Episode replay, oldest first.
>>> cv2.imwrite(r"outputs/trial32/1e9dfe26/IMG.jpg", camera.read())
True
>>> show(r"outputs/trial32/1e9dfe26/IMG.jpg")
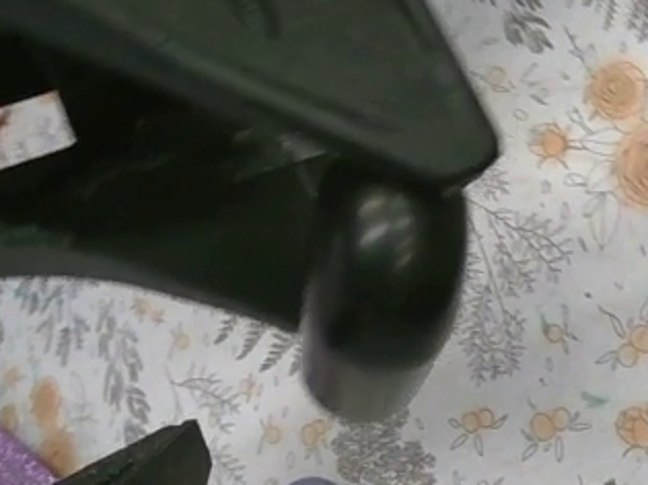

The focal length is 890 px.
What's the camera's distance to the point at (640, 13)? 39.7 cm
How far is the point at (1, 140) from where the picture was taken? 66.9 cm
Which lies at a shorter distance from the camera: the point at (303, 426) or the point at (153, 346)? the point at (303, 426)
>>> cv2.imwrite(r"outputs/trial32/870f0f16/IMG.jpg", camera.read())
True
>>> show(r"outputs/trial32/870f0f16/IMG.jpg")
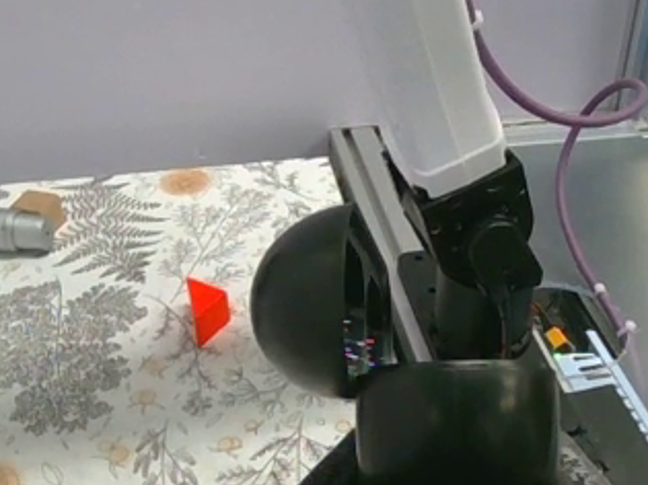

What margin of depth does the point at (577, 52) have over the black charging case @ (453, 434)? 74.2 cm
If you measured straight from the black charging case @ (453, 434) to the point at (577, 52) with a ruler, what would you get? 80.1 cm
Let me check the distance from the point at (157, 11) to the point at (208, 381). 33.2 cm
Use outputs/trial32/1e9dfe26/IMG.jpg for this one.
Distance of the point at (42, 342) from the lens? 60.6 cm
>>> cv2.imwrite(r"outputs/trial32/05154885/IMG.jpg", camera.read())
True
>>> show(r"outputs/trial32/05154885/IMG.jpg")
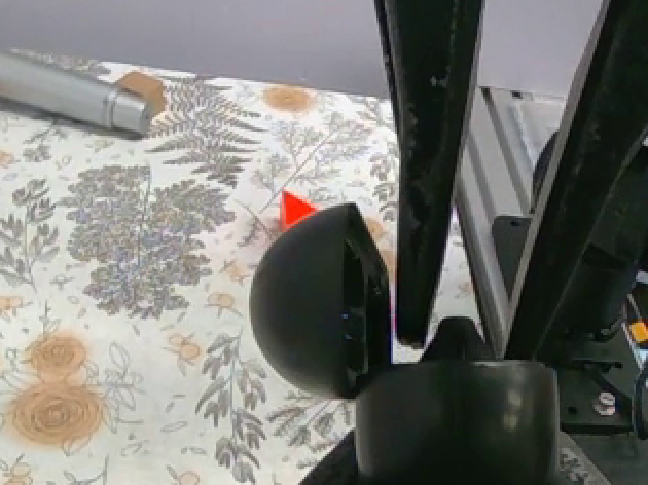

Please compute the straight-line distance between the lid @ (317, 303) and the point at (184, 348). 41.2 cm
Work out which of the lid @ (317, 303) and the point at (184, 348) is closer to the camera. the lid @ (317, 303)
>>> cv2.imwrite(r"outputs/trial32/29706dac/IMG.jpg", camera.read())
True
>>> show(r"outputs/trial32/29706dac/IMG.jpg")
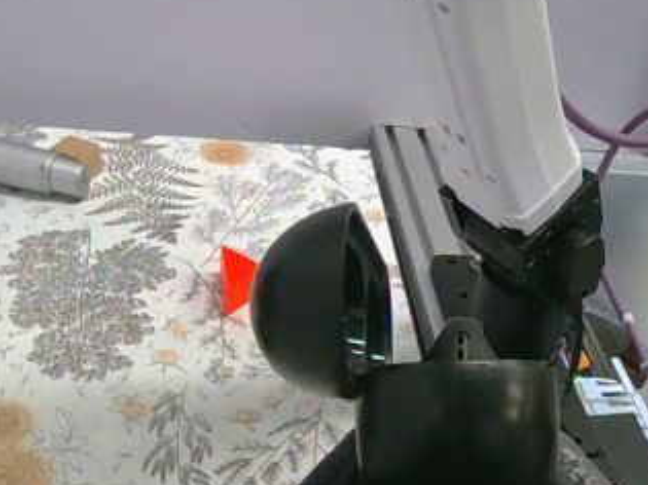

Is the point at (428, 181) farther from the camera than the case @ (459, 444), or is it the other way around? the point at (428, 181)
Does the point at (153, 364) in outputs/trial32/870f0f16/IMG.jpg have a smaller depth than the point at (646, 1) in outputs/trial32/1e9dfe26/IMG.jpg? no
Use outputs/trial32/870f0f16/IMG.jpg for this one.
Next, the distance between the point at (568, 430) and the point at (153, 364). 26.7 cm
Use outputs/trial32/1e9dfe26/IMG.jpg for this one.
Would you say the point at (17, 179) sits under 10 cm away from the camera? no
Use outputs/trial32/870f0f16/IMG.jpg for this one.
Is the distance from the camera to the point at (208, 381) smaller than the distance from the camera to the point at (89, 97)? yes
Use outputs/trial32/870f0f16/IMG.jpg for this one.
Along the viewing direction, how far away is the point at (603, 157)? 78.7 cm
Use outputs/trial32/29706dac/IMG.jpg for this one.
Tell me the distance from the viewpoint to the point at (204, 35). 77.0 cm
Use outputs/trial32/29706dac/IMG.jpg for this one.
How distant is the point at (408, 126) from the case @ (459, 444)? 76.0 cm
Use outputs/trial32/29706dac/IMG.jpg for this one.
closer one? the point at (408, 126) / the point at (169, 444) the point at (169, 444)
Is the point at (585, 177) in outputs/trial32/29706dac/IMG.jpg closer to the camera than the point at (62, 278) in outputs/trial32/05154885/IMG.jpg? yes
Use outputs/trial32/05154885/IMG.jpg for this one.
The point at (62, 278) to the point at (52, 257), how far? 2.0 cm
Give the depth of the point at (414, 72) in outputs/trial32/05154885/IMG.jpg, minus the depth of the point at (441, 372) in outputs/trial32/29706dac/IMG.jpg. 3.4 cm
